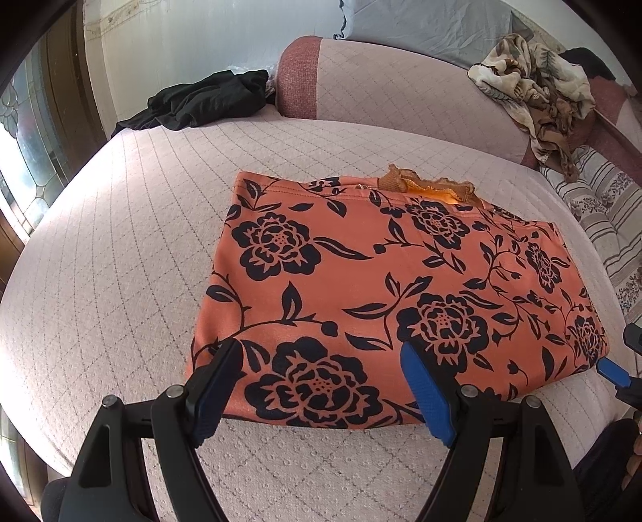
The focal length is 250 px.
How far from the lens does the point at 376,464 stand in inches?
4.87

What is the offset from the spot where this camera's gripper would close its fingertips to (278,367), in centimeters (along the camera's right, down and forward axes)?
(-2.6, 2.1, 0.8)

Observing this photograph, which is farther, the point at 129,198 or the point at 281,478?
the point at 129,198

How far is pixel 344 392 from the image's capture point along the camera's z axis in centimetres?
12.9

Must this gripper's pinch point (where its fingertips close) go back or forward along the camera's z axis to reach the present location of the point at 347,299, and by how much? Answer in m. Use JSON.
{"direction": "forward", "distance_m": 0.045}

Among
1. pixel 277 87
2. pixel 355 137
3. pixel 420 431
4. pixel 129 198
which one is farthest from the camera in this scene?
pixel 277 87

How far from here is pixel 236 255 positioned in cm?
19.0

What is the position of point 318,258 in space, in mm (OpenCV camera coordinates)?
(-2, -12, 197)

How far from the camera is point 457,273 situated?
0.654ft

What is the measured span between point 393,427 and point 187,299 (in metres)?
0.19

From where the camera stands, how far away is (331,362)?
0.14 m

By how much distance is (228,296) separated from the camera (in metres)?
0.16

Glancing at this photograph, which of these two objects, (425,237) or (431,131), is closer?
(425,237)

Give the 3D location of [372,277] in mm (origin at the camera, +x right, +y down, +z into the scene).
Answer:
(40, 3, 190)

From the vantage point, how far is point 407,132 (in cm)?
47.0

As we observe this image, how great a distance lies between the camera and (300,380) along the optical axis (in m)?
0.13

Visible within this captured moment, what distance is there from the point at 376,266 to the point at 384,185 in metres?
0.14

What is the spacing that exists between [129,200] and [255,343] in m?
0.31

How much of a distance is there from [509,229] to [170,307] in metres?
0.40

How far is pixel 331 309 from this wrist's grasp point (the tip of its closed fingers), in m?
0.04

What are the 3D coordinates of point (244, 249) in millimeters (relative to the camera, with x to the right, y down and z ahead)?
(-63, -20, 194)

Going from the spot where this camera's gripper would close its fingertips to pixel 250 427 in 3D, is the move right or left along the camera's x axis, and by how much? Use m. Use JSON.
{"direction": "left", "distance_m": 0.047}

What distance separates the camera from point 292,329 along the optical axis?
15.6 centimetres

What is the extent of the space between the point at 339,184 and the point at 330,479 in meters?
0.29

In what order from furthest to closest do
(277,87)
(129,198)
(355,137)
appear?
(277,87) → (355,137) → (129,198)

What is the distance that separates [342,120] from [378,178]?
28.4cm

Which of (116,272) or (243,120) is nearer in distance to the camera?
(116,272)
